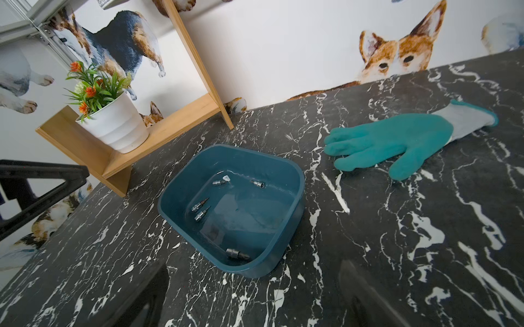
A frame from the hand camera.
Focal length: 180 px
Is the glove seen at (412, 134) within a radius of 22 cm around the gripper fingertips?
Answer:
No
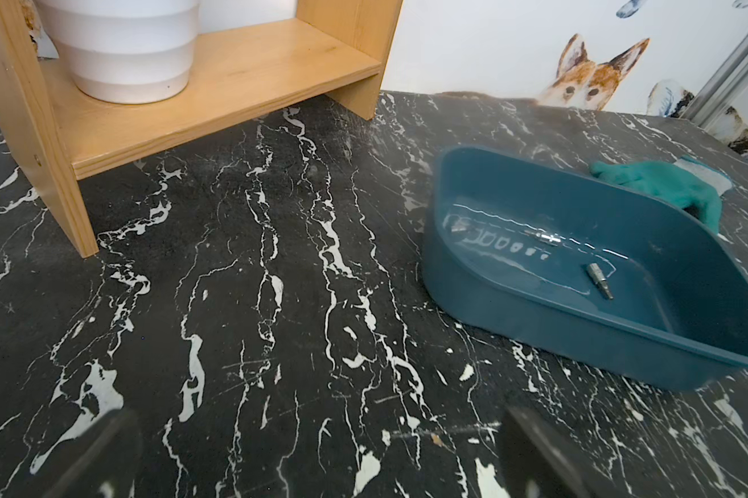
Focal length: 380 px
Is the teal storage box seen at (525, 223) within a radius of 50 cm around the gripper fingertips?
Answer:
Yes
